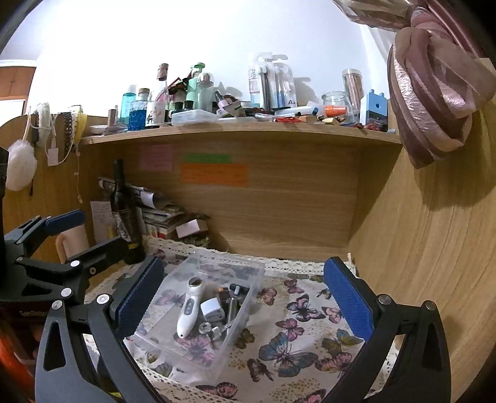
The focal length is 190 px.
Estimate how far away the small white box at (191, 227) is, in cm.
55.8
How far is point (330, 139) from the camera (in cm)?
33.6
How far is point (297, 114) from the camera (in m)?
0.28
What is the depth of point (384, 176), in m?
0.31
